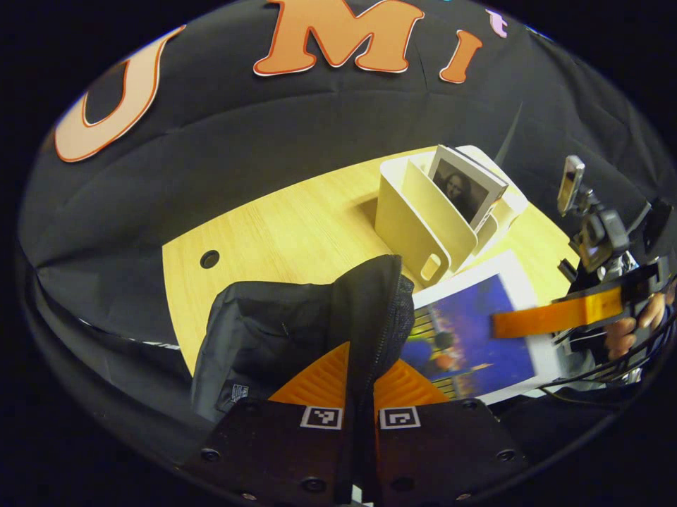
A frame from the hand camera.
Input: depth from camera for the black schoolbag seen at [283, 331]
In millimetres, please. Leave out the unit.
Output: 311
Input: Quick one: the point at [392, 136] or the cream bookshelf seen at [410, 218], which is farther out from the camera?
Output: point at [392, 136]
Input: From this vantage point, how far off is the wooden table seen at [297, 226]? In millimetres, please. Leave out the unit.
Output: 551
Input: Which one's further back, the point at [518, 199] or the point at [395, 373]?
Output: point at [518, 199]
Input: What's the z-distance of the point at [388, 360] from the camera? In millimetres, please. Leave out the unit.
Output: 106
Input: distance camera the point at [254, 177]
In millimetres, please. Leave out the unit.
Output: 522
Input: 830 mm — is the point at [159, 258] closer than that to the camera?
Output: yes
